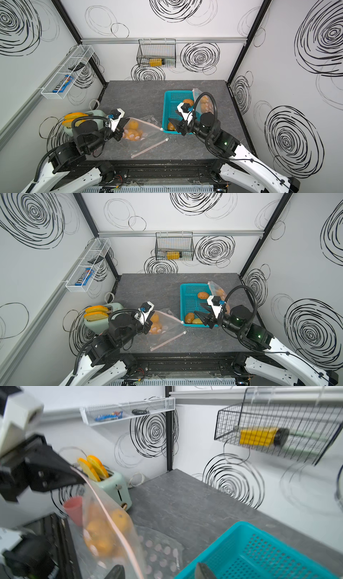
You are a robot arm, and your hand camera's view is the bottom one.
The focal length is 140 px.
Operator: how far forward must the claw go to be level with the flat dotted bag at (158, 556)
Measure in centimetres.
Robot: 25.8 cm.
